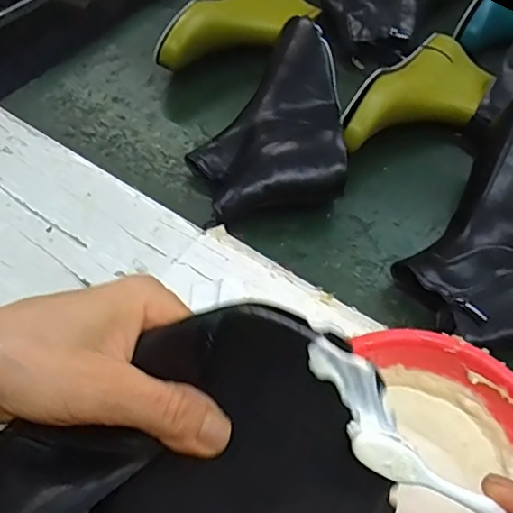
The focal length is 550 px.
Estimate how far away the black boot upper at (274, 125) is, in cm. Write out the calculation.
Opposite edges: (289, 19), (289, 205)
Physical size ≈ 21.5 cm
Size in pixels = 205 - 19 = 186 px
Depth = focal length * physical size / size in pixels = 550 * 21.5 / 186 = 63.6 cm
